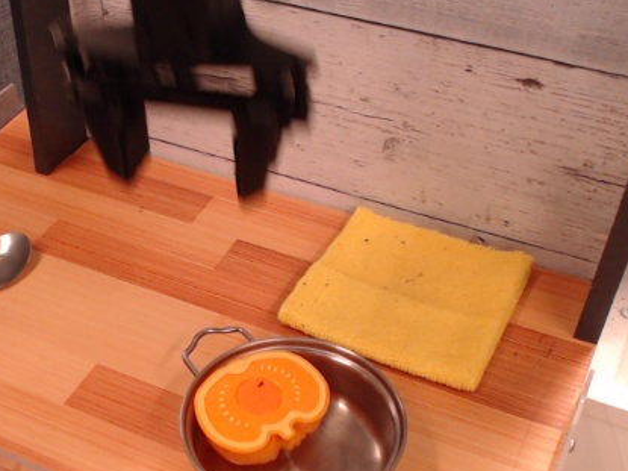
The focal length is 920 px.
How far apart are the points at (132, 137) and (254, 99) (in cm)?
6.5
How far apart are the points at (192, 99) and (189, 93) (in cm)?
0.3
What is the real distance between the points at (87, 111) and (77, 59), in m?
0.020
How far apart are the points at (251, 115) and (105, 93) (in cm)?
6.1
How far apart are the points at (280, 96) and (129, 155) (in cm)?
7.4
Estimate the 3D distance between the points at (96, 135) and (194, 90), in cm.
4.6
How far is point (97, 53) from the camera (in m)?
0.353
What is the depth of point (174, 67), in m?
0.344
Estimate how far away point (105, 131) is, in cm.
37.5
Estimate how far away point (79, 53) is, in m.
0.365
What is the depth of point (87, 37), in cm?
35.8
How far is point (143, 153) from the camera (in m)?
0.409
